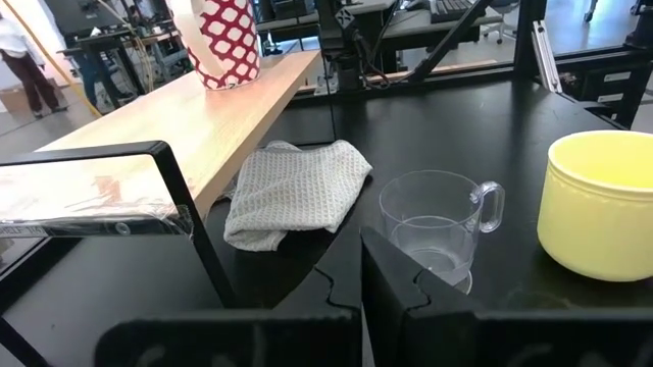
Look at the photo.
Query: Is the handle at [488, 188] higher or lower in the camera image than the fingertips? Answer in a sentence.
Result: In the camera image, the handle at [488, 188] appears higher than the fingertips.
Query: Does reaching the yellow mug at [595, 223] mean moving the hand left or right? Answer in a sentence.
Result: To bring the tool in line with the yellow mug at [595, 223], nudge it right.
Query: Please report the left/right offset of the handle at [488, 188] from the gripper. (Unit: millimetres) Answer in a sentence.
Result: Measured left/right from the fingertips, the handle at [488, 188] sits 105 millimetres right.
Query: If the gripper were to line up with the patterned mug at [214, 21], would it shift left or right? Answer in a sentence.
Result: From the hand's current position, the patterned mug at [214, 21] is to the left.
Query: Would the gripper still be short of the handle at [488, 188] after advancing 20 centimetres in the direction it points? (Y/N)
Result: N
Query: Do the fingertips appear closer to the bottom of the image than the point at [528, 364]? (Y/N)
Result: N.
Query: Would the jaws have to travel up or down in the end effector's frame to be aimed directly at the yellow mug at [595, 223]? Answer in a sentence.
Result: For pointing at the yellow mug at [595, 223], the required vertical shift in the gripper's own frame is down.
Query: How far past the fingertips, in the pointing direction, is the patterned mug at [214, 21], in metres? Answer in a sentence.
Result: Ignoring sideways offset, the patterned mug at [214, 21] is ahead of the fingertips along the gripper's axis by 0.252 metres.
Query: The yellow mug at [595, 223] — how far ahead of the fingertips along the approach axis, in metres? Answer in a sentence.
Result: The along-axis distance from the fingertips to the yellow mug at [595, 223] works out to 0.100 metres.
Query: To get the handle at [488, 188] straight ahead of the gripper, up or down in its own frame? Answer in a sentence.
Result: In the gripper frame, pointing straight at the handle at [488, 188] requires the gripper to move down.
